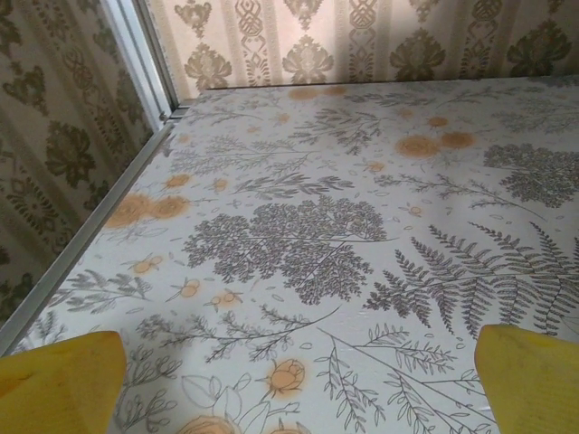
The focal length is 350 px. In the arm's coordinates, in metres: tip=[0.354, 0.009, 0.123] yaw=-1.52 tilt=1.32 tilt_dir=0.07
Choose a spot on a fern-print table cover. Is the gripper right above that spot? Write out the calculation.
Fern-print table cover: pixel (300, 271)
Going straight down, the gripper lands: below the image
Error right in the image ≈ -0.007 m
Error up in the image ≈ 0.116 m
Image right, in the arm's axes = (cos(yaw), sin(yaw)) = (cos(-1.52), sin(-1.52)) = (0.051, -0.999)
Image up, in the arm's axes = (-sin(yaw), cos(yaw)) = (0.999, 0.051)
Move = error right · image right + error up · image up = -0.007 · (0.051, -0.999) + 0.116 · (0.999, 0.051) = (0.116, 0.013) m
Target = tip + move = (0.354, 0.009) + (0.116, 0.013) = (0.470, 0.022) m
Distance to move = √(0.116² + 0.013²) = 0.117 m
Lined up (within 0.02 m)? 0.117 ≥ 0.02, so no
